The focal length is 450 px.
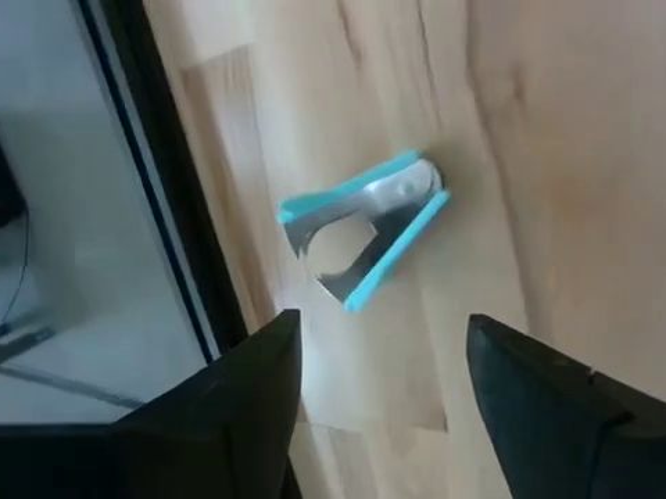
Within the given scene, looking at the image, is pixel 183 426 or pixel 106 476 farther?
pixel 183 426

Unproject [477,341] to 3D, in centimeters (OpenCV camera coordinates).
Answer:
(3.2, 2.0, 9.6)

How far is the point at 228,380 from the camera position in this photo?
2.82 inches

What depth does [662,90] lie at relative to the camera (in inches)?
4.53

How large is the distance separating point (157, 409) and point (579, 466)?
60mm

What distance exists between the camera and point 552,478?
2.72 inches

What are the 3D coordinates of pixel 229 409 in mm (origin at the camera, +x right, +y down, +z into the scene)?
(-14, 22, 63)

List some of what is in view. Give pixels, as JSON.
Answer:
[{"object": "teal stapler remover", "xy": [396, 189]}]

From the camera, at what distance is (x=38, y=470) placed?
3.7 centimetres

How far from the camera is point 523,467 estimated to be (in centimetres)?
7.8

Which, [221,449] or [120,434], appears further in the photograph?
[221,449]

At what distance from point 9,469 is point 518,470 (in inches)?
3.04

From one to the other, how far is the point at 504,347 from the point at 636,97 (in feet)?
0.278

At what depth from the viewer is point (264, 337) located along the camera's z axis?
9.1cm

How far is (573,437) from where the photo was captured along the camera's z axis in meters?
0.063

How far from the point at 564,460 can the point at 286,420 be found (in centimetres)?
5.0

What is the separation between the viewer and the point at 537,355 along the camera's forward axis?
80 millimetres
